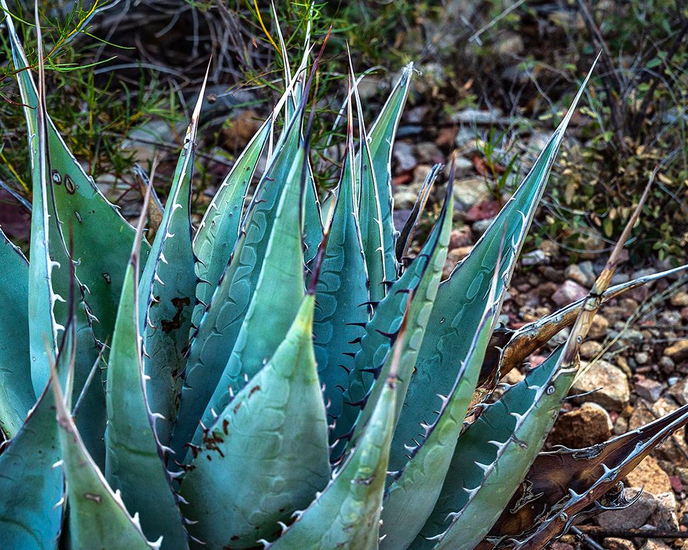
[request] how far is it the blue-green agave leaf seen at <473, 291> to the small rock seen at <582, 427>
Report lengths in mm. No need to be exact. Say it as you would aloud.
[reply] three hundred one millimetres
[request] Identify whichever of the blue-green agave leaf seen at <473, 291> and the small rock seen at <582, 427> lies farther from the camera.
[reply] the small rock
